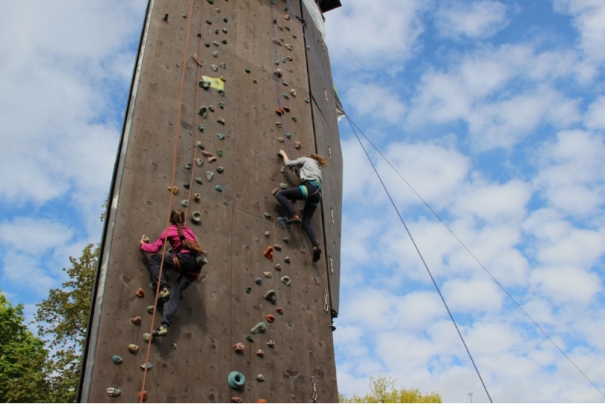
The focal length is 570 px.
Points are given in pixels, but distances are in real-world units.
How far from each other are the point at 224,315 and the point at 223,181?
124 centimetres

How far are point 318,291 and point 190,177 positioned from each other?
1516 millimetres

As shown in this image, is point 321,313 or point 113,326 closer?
point 113,326

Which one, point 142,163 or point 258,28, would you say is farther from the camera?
point 258,28

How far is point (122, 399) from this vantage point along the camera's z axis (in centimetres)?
337

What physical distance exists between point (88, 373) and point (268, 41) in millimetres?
4363

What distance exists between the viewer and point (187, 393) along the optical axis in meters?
3.64

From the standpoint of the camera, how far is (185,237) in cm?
395

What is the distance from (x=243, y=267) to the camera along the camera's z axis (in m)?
4.54

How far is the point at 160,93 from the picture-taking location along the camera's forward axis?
4930mm

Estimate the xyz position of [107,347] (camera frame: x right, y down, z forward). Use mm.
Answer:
(-1205, 897, 3482)

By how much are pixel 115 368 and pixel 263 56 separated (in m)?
3.96

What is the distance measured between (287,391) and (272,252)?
3.84 ft

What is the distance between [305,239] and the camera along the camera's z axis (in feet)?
17.3

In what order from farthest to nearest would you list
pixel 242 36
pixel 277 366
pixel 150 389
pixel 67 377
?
pixel 67 377 → pixel 242 36 → pixel 277 366 → pixel 150 389

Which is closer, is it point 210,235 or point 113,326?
point 113,326

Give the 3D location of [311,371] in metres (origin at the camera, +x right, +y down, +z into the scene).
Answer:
(0.07, 1.35, 4.48)

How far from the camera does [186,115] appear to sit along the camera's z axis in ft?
16.4

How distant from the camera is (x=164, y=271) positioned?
3.97 metres

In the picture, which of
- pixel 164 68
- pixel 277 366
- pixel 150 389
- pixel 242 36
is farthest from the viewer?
pixel 242 36

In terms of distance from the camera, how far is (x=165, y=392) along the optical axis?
355 cm

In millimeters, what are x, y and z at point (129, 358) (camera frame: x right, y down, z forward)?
(-1078, 978, 3523)

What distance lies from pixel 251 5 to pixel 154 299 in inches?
165
